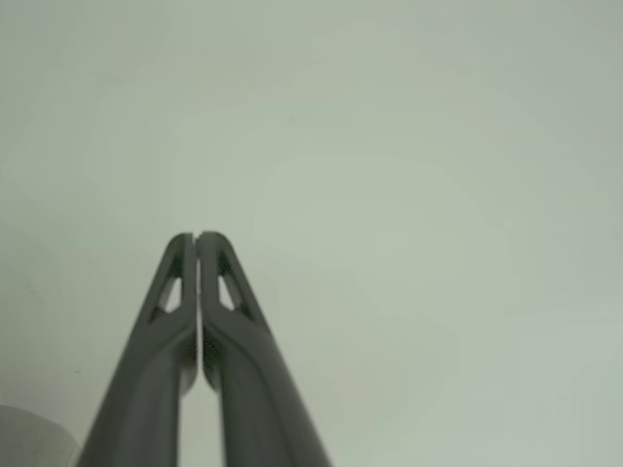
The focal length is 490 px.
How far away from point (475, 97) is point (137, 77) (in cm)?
43.7

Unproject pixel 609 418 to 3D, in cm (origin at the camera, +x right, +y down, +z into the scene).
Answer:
(57.8, 36.6, 112.3)

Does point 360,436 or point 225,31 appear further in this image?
point 360,436

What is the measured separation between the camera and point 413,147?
0.710 m

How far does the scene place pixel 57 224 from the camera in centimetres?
67.2

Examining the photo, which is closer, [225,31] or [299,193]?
[225,31]

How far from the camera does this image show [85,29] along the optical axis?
20.96 inches

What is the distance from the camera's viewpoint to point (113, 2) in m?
0.524

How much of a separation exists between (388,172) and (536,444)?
2.499 feet

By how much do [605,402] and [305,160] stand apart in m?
0.806

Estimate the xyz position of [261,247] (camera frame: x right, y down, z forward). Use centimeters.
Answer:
(-7.7, 2.2, 76.2)

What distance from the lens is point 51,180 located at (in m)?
0.631

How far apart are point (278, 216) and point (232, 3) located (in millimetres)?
308

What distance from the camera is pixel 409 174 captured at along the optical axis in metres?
0.733

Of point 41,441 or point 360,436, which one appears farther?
point 360,436

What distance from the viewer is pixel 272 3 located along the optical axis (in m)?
0.567

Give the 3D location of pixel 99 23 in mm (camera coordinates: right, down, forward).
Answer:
(-249, -256, 532)

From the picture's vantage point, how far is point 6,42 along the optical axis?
20.37 inches

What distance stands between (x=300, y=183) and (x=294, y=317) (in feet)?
0.851

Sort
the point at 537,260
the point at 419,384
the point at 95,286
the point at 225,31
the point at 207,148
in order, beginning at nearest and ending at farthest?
the point at 225,31 → the point at 207,148 → the point at 95,286 → the point at 537,260 → the point at 419,384

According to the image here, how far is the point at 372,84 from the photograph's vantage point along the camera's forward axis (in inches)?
25.56

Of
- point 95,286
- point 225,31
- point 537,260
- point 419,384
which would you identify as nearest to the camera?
point 225,31

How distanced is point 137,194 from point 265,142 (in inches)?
7.87
